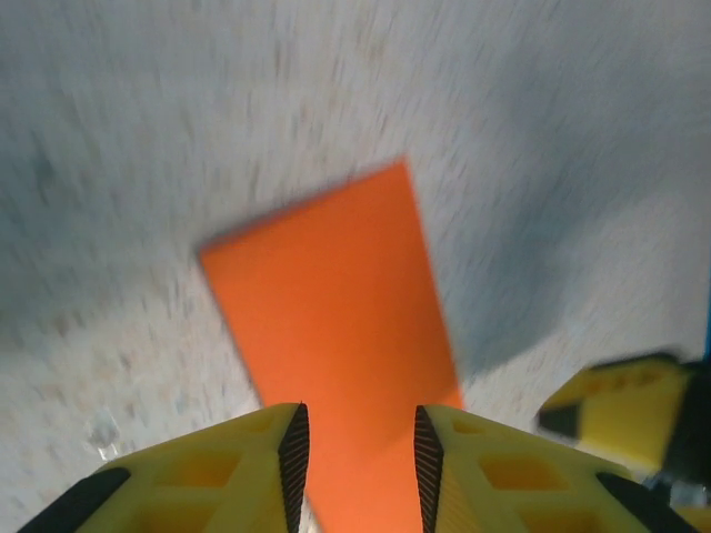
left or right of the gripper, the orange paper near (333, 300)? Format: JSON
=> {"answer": "left"}
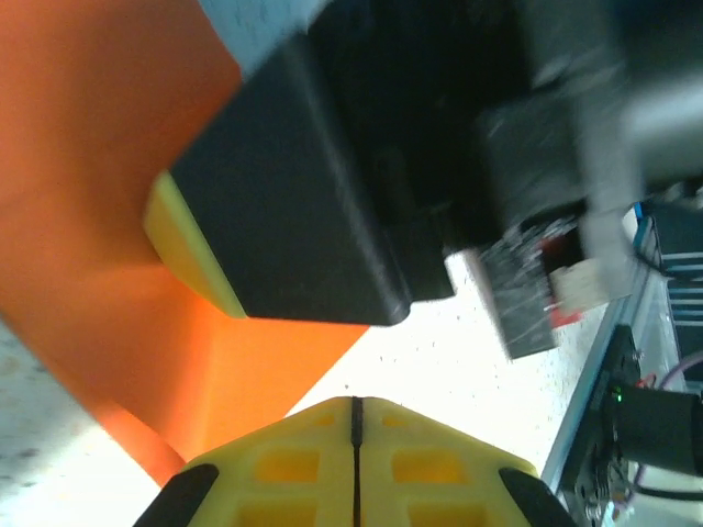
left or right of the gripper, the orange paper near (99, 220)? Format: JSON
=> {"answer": "left"}
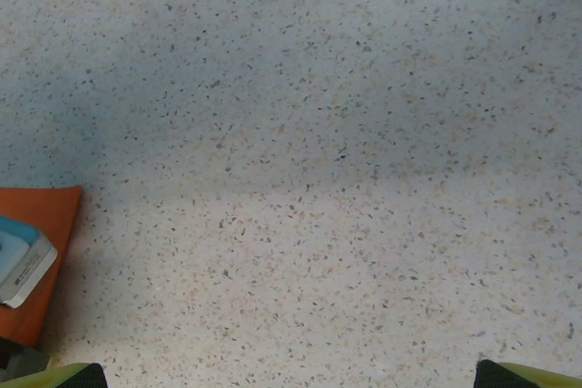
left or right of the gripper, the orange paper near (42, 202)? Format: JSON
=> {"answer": "left"}
